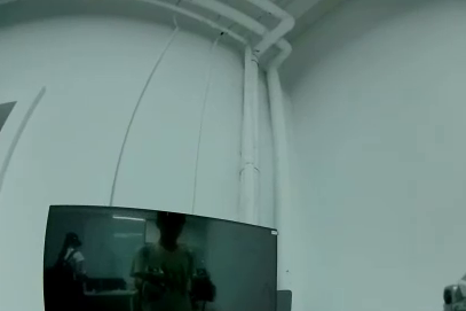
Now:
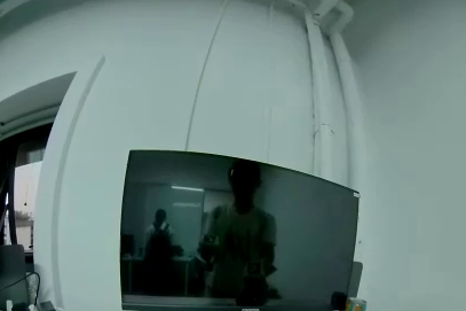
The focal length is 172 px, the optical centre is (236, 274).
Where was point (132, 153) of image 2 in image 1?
[52, 207]
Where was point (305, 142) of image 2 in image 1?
[231, 180]
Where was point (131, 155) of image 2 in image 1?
[51, 209]
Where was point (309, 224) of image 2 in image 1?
[228, 267]
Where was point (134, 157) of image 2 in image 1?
[54, 212]
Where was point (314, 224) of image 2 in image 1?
[233, 266]
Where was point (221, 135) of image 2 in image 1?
[148, 177]
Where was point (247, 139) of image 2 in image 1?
[174, 180]
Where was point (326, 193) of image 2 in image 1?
[244, 235]
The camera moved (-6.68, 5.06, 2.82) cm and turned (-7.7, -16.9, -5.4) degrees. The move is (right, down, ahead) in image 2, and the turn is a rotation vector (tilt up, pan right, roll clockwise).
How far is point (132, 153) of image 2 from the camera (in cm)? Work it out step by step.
In image 1: (52, 207)
Lens distortion: too large to triangulate
Estimated depth ≈ 29.6 cm
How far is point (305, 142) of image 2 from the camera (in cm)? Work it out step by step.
In image 1: (231, 180)
Lens distortion: too large to triangulate
Estimated depth ≈ 58.9 cm
